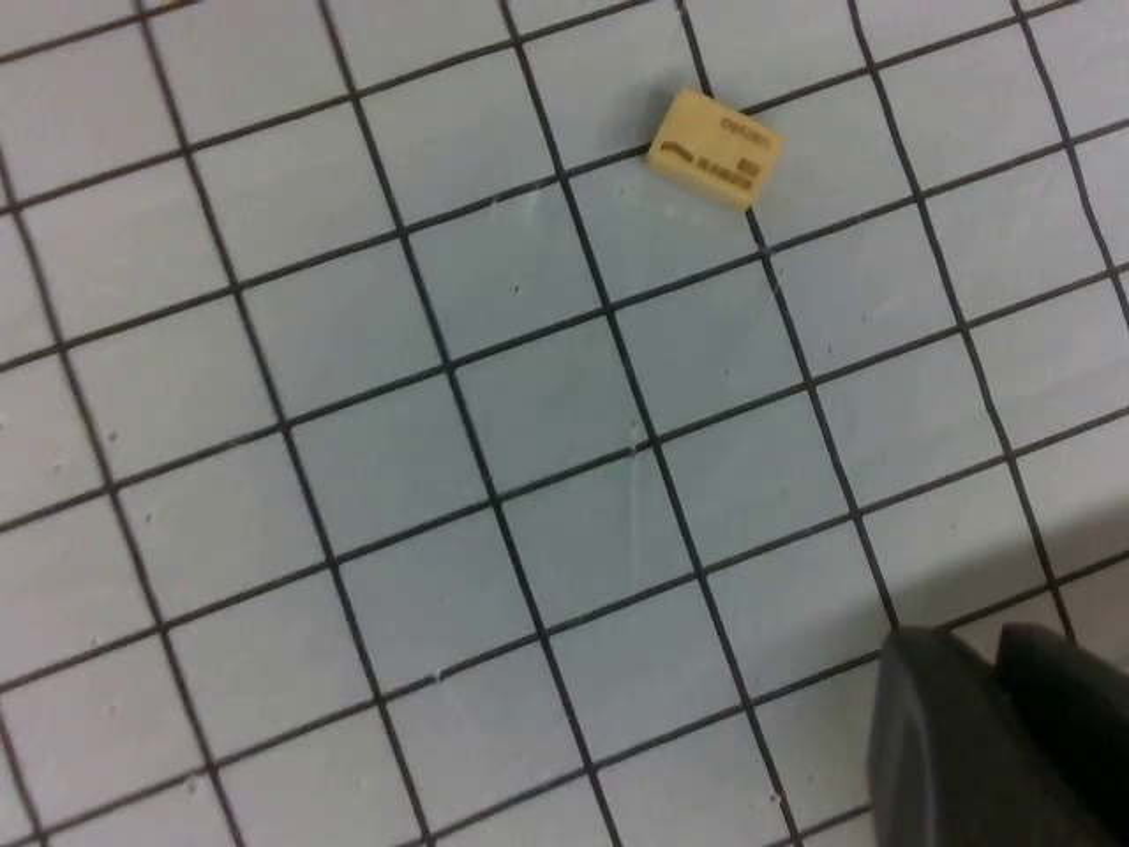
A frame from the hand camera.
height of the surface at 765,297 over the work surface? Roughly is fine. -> It's 0 centimetres up.
